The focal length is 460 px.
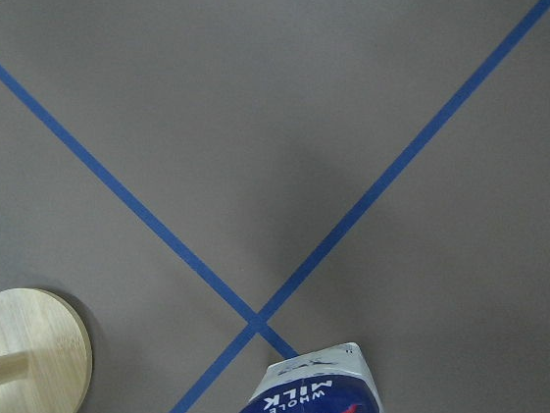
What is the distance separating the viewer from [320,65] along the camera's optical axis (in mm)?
392

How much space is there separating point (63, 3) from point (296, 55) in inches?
9.12

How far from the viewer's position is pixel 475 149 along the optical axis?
1.195ft

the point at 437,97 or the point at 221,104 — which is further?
the point at 221,104

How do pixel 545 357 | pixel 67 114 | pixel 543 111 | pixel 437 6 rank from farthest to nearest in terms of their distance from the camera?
pixel 67 114
pixel 437 6
pixel 543 111
pixel 545 357

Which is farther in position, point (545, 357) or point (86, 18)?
point (86, 18)

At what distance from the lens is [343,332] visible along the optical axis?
14.04 inches

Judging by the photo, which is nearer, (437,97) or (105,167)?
(437,97)

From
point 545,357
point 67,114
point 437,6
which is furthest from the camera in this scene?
point 67,114

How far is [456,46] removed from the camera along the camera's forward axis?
1.240 feet

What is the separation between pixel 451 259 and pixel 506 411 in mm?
117

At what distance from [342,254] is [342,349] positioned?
7.5cm

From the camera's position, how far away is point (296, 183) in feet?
1.244

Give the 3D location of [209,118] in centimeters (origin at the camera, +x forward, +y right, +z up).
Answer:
(39.8, -5.7, 7.7)

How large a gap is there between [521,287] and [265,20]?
30.3 cm

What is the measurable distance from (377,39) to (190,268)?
0.248m

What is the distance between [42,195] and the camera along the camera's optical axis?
408mm

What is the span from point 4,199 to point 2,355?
14.0 centimetres

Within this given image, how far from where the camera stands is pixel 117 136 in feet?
1.334

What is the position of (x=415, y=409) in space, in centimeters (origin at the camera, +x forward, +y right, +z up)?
(34.2, 10.6, -15.3)

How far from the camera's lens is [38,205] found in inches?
16.04

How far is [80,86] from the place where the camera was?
41.9 centimetres

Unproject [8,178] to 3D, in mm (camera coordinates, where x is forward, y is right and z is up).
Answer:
(415, -245, 26)
